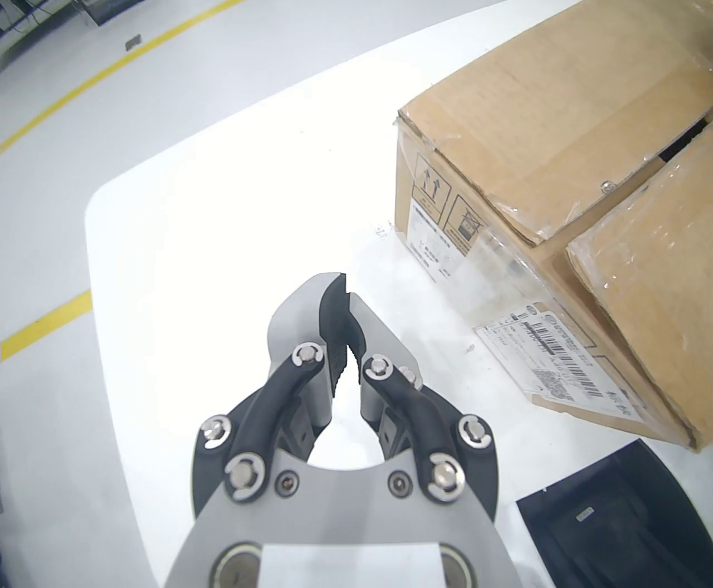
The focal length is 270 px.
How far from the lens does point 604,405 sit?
0.507 ft

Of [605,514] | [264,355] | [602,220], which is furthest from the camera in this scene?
[605,514]

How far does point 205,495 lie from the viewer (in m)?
0.061

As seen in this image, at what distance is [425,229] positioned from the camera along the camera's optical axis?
23.0 cm

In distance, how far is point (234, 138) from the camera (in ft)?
1.279

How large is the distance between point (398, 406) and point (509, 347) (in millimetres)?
195

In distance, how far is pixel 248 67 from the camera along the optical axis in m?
1.297

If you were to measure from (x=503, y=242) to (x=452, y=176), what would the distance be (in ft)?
0.158

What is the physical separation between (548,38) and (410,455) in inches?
10.44

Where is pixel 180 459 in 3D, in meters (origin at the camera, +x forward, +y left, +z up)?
(0.297, 0.194, -0.189)

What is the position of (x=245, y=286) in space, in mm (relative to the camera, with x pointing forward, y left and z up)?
(335, 128, 13)

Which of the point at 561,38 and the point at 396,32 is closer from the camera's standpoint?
the point at 561,38

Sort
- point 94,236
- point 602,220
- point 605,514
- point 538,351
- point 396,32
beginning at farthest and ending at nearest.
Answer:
point 396,32, point 605,514, point 94,236, point 538,351, point 602,220

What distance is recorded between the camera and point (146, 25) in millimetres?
1545

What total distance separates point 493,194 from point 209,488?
173 mm

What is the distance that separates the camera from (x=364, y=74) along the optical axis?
0.381 m

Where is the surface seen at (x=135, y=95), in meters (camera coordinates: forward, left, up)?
(1.372, 1.187, 1.125)

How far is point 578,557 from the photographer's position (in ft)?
1.524

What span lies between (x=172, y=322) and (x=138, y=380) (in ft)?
0.276

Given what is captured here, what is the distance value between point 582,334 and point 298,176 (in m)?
0.347

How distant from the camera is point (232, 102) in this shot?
1.252 metres

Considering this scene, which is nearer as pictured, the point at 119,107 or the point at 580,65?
the point at 580,65

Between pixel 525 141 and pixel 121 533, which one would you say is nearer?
pixel 525 141
